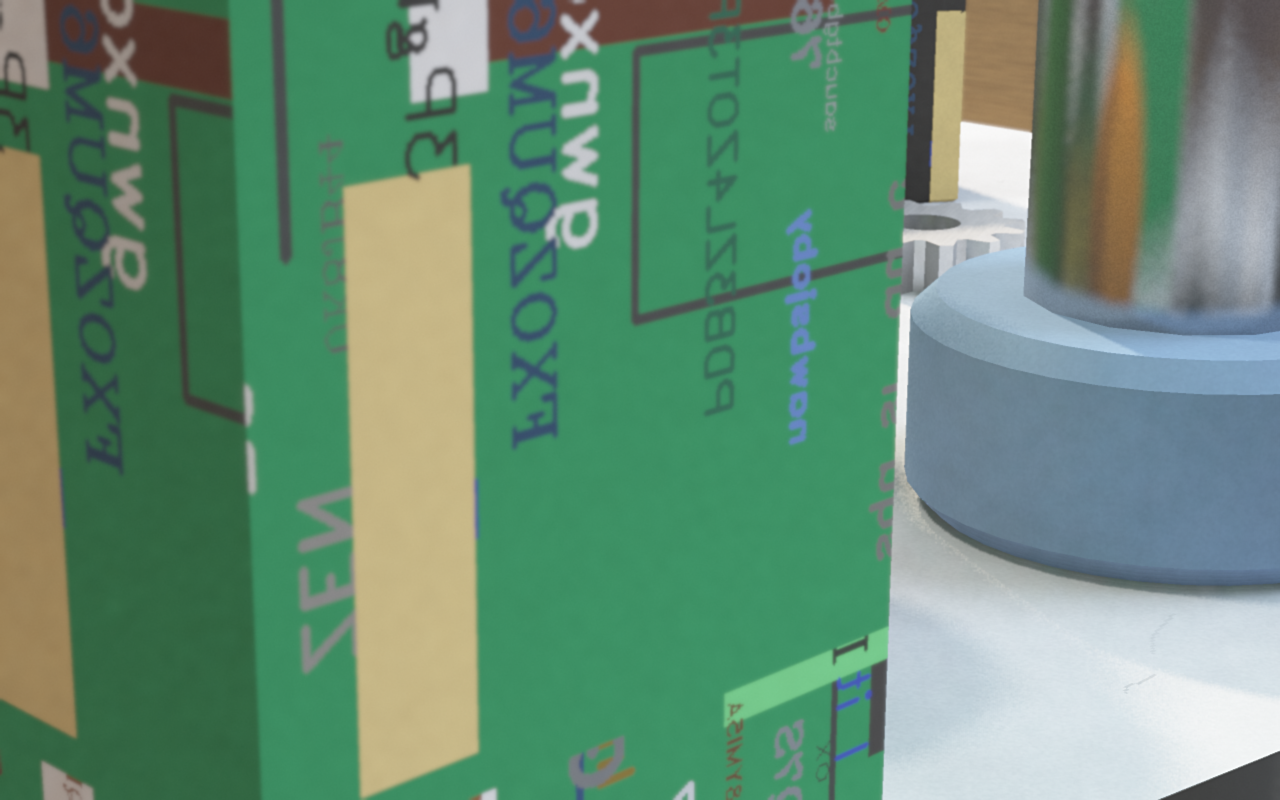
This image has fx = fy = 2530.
For this image, determine the depth of pixel (x=580, y=183). Answer in metres. Return JSON.

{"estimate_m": 0.163}

I want to know how far pixel (x=1154, y=213) is from the camera. Answer in metres. Return JSON.

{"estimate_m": 0.378}

the depth at pixel (x=416, y=31) in metres? Return JSON.

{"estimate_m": 0.151}

